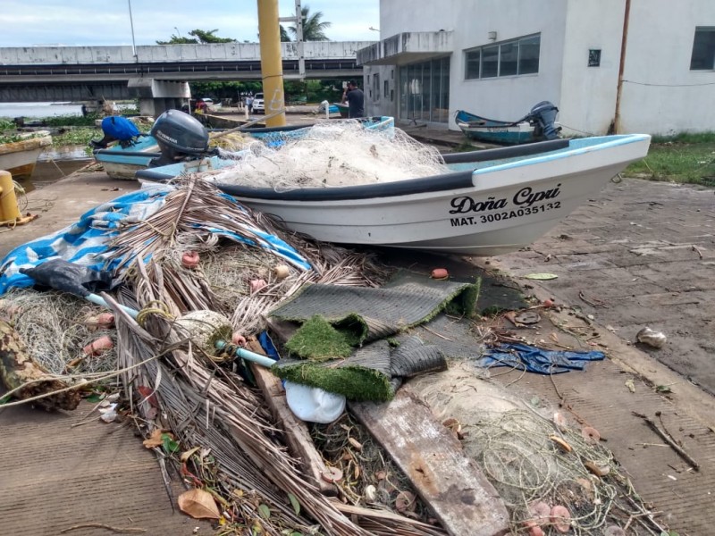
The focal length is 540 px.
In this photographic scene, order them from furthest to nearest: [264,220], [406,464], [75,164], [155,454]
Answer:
[75,164] > [264,220] > [155,454] > [406,464]

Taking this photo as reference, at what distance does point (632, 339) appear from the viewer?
3791mm

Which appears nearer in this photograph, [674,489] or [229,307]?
[674,489]

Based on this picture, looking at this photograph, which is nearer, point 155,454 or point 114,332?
point 155,454

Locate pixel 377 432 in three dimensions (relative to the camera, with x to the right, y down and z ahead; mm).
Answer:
(92, 753, 2457)

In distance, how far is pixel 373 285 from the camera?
14.9 feet

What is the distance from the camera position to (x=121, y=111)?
4531cm

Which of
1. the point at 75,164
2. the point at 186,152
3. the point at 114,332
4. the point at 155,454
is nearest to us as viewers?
the point at 155,454

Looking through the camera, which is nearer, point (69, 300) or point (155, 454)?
point (155, 454)

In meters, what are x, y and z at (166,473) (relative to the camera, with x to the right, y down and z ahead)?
(-0.91, 0.97, 2.56)

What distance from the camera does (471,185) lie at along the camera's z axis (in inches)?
160

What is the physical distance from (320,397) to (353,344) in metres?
0.50

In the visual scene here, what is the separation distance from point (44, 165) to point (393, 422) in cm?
1790

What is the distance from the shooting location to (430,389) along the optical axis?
9.47 feet

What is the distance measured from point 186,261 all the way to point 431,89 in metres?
20.0

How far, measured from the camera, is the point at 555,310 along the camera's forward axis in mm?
4273

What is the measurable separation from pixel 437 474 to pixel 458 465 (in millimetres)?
106

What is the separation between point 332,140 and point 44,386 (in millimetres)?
3393

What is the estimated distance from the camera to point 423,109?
917 inches

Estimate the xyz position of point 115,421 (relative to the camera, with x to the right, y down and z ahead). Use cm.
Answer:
(-134, 85, 298)

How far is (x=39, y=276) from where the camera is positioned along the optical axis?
153 inches

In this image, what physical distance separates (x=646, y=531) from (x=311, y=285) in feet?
8.43

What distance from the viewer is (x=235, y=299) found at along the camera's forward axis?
12.7ft
